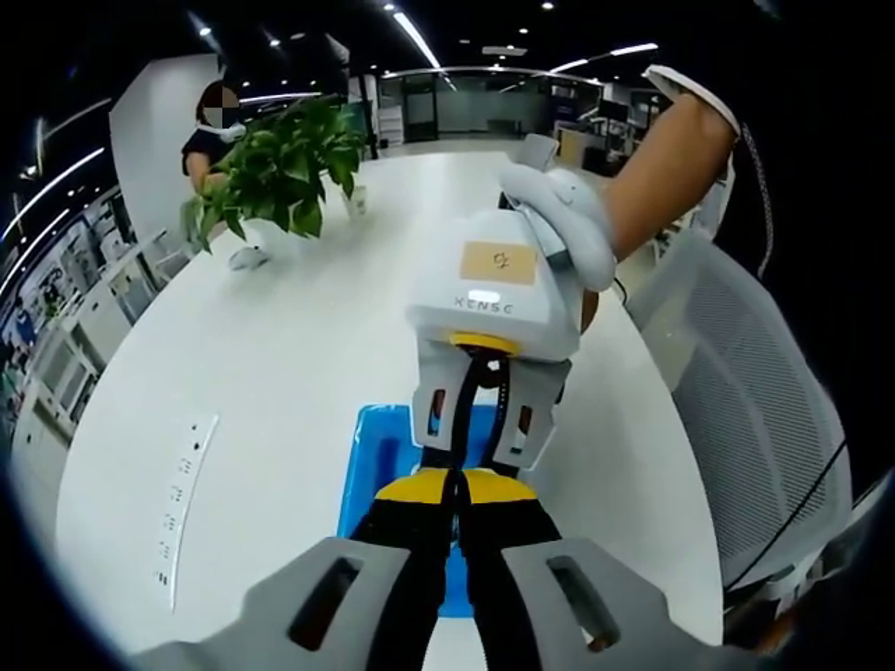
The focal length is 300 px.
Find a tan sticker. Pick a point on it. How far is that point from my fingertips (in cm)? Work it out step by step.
Where the fingertips would meet: pixel (460, 474), depth ≈ 11.6 cm
Tan sticker: pixel (492, 262), depth ≈ 9.5 cm
Forward = object depth − fingertip depth = 9.5 − 11.6 = -2.1 cm
Right of the fingertips ≈ 1.0 cm
Down from the fingertips ≈ -8.3 cm
Straight-line distance = √(forward² + right² + down²) = √((-2.1)² + 1.0² + (-8.3)²) = 8.6 cm
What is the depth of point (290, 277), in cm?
51.1
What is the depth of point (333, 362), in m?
0.349
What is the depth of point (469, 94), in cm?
454.5
